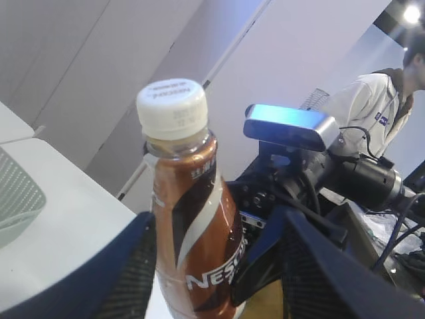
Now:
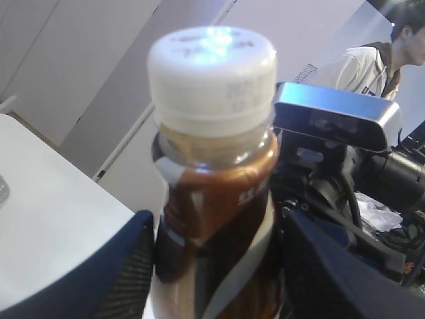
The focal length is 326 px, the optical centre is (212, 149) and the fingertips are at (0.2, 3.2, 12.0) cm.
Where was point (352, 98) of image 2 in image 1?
[298, 113]
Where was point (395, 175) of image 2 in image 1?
[364, 177]
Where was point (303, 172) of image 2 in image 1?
[270, 171]
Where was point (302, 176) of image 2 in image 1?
[269, 174]
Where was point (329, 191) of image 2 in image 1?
[292, 186]
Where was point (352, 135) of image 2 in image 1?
[301, 141]
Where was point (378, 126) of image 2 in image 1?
[316, 133]
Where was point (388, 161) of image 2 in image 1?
[357, 166]
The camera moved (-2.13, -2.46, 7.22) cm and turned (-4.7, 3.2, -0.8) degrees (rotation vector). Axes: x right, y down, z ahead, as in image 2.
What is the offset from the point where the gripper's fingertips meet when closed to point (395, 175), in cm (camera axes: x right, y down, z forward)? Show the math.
Same point in image 1: (364, 177)
Lens distortion: small
Corrected for the turn = (364, 177) rotated by (4.7, -3.2, 0.8) degrees = (342, 152)
Shift in x = 342 - 395 = -53 px
Pixels from centre = 342 - 212 = 130 px
Depth = (focal length * move right - pixels from centre * move ahead) / shift = (326 * (-2.13) - 130 * 7.22) / (-53) = (-694.38 - 938.6) / (-53) = -1632.98 / (-53) = 30.8 cm
Right of the camera ≈ 17.1 cm
Down from the camera ≈ 2.5 cm
From the fingertips = (right, down, depth) - fingertips = (17.1, 2.5, 30.8) - (0.2, 3.2, 12.0) = (16.9, -0.7, 18.8) cm
Is that point where the fingertips would close? no
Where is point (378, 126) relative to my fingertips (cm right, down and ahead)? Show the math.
Same point in image 1: (316, 133)
Lens distortion: small
Corrected for the turn = (316, 133) rotated by (4.7, -3.2, 0.8) degrees = (297, 108)
Shift in x = 297 - 378 = -81 px
Pixels from centre = 297 - 212 = 85 px
Depth = (focal length * move right - pixels from centre * move ahead) / shift = (326 * (-2.13) - 85 * 7.22) / (-81) = (-694.38 - 613.7) / (-81) = -1308.08 / (-81) = 16.1 cm
Right of the camera = (x - centre x) * depth / focal length = (378 - 212) * 16.1 / 326 = 8.2 cm
Down from the camera = (y - centre y) * depth / focal length = (126 - 149) * 16.1 / 326 = -1.1 cm
From the fingertips = (right, down, depth) - fingertips = (8.2, -1.1, 16.1) - (0.2, 3.2, 12.0) = (8.0, -4.3, 4.1) cm
Is that point where the fingertips would close? no
